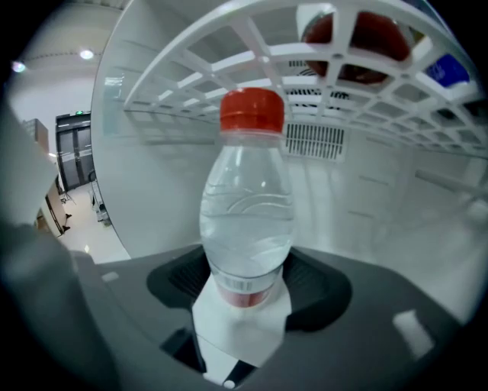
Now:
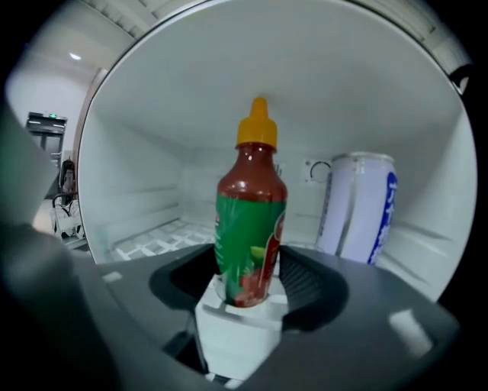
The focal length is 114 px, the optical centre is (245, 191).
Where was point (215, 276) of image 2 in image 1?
on the gripper
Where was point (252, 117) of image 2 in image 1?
moved
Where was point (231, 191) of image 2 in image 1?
moved
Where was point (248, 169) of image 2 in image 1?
moved
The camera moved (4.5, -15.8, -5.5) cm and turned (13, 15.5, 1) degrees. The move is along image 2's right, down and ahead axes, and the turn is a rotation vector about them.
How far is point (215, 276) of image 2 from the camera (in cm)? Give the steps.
In image 1: it moves with the camera, so can't triangulate
Depth by eye: about 8.4 cm
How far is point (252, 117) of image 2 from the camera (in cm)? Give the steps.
In image 1: it moved, so can't triangulate
Depth by eye: about 9.2 cm
